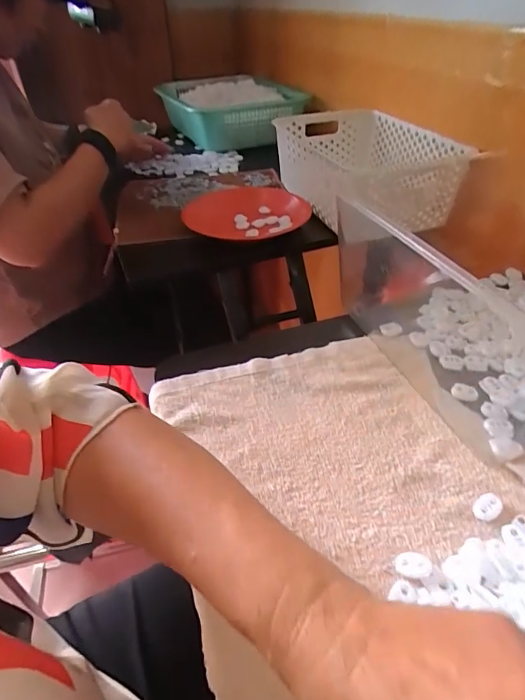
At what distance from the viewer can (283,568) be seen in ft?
0.679

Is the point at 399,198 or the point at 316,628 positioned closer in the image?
the point at 316,628

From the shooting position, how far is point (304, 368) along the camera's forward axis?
44.3cm

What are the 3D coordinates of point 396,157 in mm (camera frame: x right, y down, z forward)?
(248, -358, 820)

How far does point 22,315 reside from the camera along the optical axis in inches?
33.48

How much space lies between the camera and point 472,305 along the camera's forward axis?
51.3 centimetres

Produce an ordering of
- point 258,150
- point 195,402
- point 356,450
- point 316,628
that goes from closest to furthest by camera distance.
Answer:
point 316,628, point 356,450, point 195,402, point 258,150

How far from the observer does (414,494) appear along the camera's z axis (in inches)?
13.02

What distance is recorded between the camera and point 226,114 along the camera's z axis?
0.962 meters

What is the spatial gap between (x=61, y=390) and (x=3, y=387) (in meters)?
0.032

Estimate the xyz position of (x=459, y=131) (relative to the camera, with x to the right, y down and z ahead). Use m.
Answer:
(0.585, -0.650, 1.309)

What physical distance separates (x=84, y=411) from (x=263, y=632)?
6.34 inches

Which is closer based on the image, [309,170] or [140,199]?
[140,199]

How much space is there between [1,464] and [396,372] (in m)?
0.336

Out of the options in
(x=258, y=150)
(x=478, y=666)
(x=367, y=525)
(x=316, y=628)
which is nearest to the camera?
(x=478, y=666)

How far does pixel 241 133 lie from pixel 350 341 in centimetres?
81.4

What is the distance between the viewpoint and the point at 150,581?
1.574ft

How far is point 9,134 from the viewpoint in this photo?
2.081 feet

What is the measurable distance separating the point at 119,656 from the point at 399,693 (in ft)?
1.192

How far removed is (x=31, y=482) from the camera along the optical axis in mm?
257

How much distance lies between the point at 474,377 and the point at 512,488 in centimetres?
12.1

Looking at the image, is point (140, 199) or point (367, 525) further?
point (140, 199)

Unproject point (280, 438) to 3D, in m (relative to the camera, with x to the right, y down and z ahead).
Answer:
(0.016, 0.075, 0.374)
